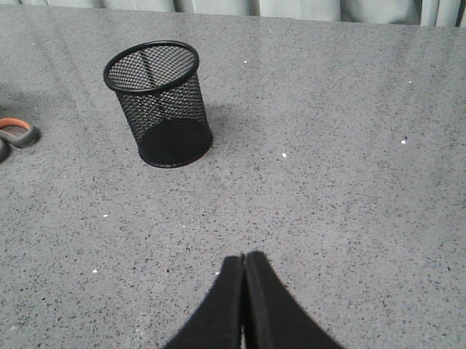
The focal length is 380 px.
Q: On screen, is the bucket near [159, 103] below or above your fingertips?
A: Above
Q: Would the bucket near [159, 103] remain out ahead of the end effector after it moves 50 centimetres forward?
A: No
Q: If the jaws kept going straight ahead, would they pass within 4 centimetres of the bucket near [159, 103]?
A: No
